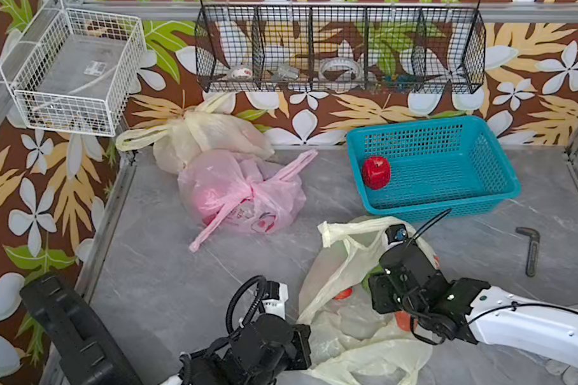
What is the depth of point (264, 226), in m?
1.037
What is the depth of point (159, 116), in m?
1.182
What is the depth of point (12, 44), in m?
0.800
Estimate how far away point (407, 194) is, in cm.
113.0
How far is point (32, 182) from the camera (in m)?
0.861
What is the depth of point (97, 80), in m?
0.841
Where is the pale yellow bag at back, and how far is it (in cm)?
(208, 126), 107.0 cm
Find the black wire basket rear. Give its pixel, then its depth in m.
(259, 39), 0.979 m
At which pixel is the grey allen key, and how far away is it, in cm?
(534, 235), 105.3 cm
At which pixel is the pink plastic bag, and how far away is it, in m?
(251, 197), 1.011 m
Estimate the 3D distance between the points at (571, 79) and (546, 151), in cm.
21.9
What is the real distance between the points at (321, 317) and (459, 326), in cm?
31.3
